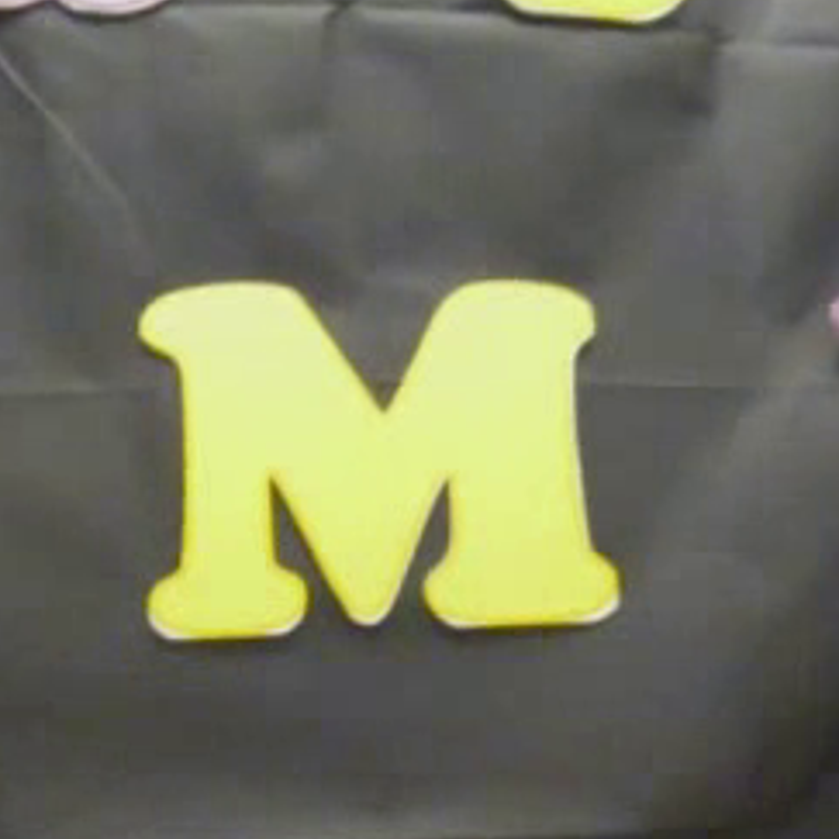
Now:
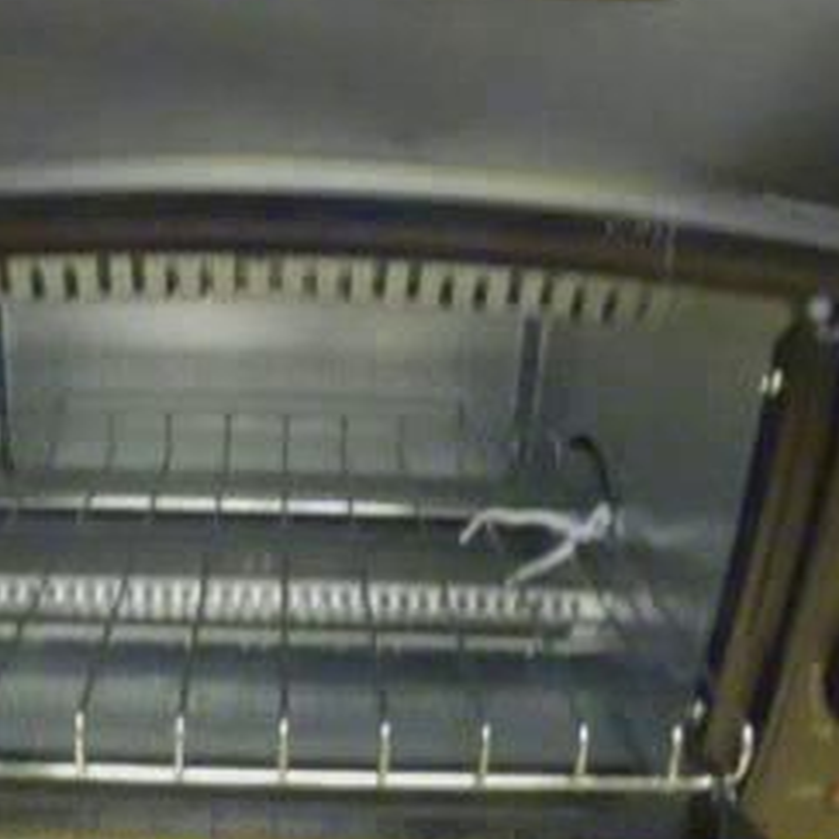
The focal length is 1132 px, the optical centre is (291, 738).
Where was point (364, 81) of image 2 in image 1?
[342, 751]
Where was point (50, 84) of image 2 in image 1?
[68, 762]
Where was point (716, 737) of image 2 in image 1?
out of view
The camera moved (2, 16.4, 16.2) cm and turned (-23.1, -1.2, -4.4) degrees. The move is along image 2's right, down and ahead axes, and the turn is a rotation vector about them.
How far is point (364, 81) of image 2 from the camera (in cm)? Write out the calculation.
Match in image 1: (342, 751)
Lens distortion: too large to triangulate
Depth by eye ≈ 59.5 cm
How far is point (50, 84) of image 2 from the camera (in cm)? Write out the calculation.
Match in image 1: (68, 762)
Lens distortion: too large to triangulate
Depth by eye ≈ 59.3 cm
